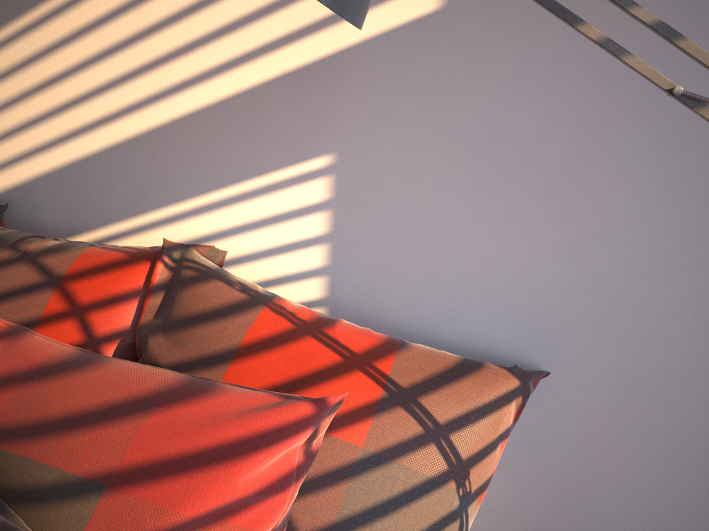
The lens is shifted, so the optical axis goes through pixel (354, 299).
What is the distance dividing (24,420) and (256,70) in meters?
0.79

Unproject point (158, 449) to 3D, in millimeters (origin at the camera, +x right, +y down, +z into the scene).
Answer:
(-256, 196, 798)

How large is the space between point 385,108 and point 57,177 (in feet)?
2.96

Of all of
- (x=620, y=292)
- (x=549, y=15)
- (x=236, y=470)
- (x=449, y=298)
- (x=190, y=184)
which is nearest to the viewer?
(x=236, y=470)

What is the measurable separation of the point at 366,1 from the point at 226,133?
2.51ft

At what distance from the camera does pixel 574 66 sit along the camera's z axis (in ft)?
3.32

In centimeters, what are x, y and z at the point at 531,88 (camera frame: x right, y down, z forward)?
(30, -36, 105)

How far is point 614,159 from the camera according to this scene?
1023 mm

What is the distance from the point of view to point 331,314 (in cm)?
133

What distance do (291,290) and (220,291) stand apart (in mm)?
245

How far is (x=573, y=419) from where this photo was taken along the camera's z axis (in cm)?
117

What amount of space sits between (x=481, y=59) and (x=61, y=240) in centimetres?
97

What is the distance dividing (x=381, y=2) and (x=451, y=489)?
86cm

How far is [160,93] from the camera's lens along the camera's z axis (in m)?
1.36

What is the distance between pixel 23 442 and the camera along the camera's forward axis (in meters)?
0.88

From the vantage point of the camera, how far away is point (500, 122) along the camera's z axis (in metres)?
1.08

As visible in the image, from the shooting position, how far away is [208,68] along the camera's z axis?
1.29 metres

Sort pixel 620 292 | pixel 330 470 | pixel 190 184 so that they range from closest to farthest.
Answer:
1. pixel 330 470
2. pixel 620 292
3. pixel 190 184

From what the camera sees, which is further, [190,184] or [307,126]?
[190,184]

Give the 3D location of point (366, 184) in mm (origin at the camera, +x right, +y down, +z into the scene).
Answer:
(24, -228, 1215)

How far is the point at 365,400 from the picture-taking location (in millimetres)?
991

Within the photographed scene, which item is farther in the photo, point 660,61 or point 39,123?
point 39,123

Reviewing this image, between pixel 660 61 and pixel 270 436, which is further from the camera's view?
pixel 660 61
